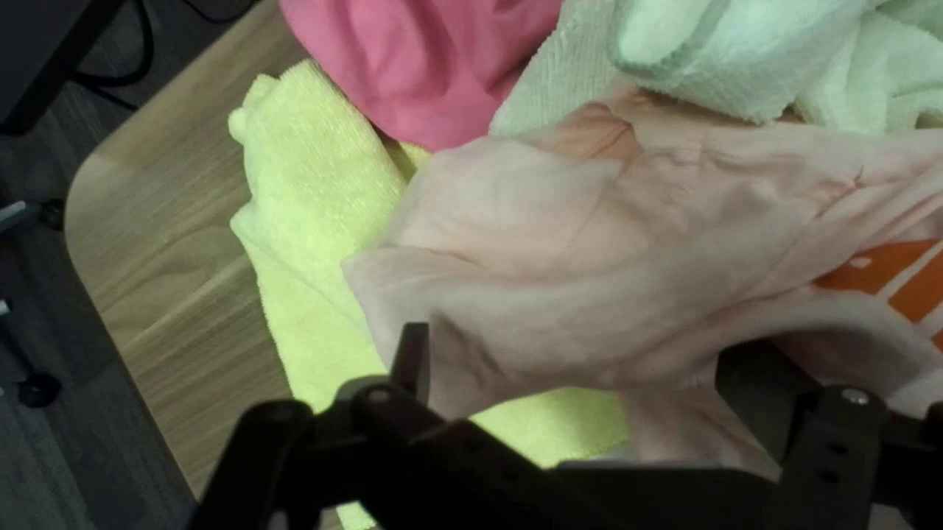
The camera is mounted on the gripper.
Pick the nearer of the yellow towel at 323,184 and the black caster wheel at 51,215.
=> The yellow towel
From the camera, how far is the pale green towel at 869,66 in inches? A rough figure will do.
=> 7 in
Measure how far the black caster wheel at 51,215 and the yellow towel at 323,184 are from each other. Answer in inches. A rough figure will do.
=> 51 in
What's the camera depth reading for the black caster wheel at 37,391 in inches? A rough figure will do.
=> 47 in
